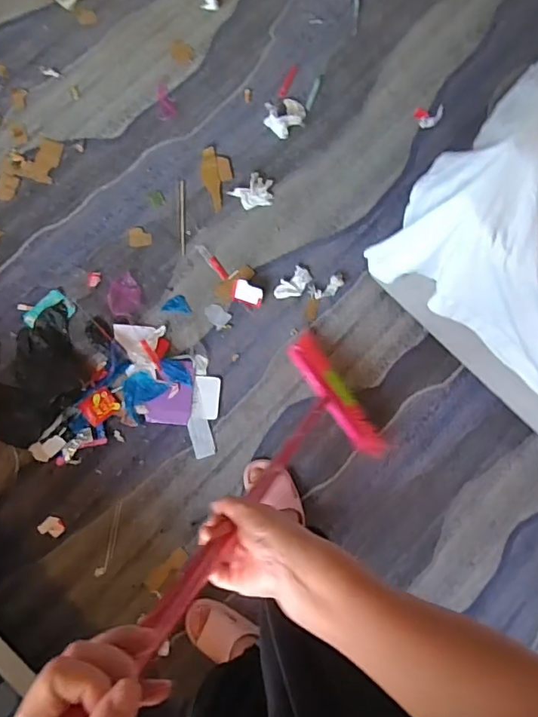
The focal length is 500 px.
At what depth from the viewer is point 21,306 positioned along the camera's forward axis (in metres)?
1.154

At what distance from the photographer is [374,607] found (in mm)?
372

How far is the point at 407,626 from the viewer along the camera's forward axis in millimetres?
358

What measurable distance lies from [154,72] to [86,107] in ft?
0.641

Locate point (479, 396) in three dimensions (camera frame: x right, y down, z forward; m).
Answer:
(0.504, 0.092, 1.203)

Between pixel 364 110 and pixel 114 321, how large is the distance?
2.765 feet

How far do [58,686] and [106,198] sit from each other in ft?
3.730

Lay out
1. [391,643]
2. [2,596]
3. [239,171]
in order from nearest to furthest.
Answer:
1. [391,643]
2. [2,596]
3. [239,171]

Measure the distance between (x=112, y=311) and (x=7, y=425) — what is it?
33.8 centimetres

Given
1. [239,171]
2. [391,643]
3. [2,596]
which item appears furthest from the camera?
[239,171]

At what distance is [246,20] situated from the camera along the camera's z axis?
1312mm

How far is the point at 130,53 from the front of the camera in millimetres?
1270

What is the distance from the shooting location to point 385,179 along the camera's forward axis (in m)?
1.296

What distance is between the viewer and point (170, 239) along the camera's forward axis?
122.6 centimetres

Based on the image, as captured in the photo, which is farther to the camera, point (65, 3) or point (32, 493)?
point (65, 3)

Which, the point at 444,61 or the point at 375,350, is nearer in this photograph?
the point at 375,350

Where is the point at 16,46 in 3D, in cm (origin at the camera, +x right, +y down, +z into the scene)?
(-62.9, -77.8, 124.9)

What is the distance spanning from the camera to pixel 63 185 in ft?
3.941

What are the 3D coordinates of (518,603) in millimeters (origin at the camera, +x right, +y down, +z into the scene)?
(576, 567, 1170)

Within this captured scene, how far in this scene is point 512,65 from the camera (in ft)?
4.345

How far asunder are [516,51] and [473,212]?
2.819ft

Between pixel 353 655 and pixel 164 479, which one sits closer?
pixel 353 655

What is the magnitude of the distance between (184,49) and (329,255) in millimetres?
657
